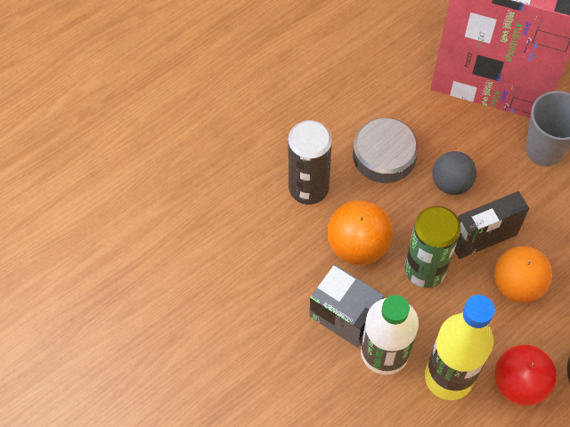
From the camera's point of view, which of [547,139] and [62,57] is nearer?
[547,139]

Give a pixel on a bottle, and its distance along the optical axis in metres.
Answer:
[389, 334], 1.174 metres

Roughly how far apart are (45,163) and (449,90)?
0.554m

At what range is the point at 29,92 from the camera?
4.783ft

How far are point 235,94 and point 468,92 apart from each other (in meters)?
0.317

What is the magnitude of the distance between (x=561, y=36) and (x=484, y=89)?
168 millimetres

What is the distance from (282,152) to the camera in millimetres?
1414

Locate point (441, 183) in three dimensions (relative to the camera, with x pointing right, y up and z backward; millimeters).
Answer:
(200, 38, -1351)

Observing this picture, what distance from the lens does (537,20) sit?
1252 mm

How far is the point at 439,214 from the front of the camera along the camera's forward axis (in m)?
1.223

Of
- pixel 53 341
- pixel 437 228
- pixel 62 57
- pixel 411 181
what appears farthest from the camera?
pixel 62 57

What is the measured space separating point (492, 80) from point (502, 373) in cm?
39.6

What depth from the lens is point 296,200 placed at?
1377mm

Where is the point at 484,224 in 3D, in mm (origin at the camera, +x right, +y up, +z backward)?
(241, -13, -1277)

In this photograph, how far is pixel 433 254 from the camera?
4.036 feet

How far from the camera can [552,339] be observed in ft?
4.255

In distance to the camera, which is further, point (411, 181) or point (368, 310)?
point (411, 181)

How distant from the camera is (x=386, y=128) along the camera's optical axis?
1.389 meters
